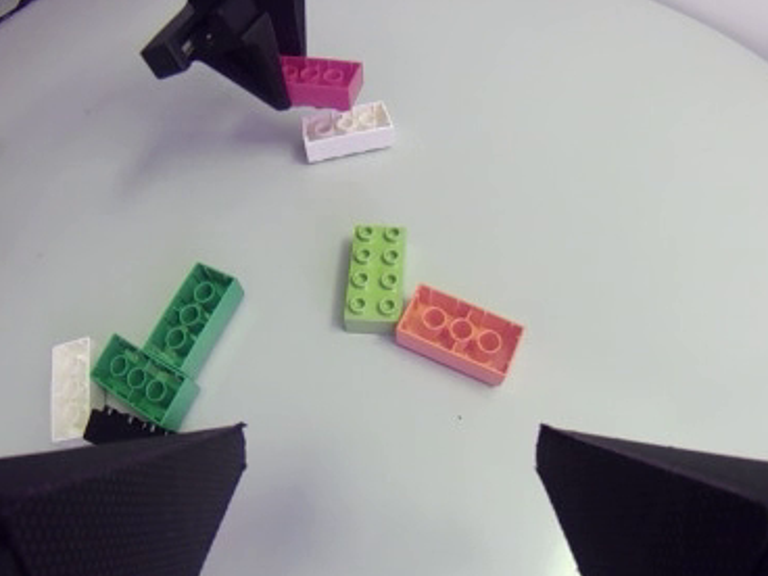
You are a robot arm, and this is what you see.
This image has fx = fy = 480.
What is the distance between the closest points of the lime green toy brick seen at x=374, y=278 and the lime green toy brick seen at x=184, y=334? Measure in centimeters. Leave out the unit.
6

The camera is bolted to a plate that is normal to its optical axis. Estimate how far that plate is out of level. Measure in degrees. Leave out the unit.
29

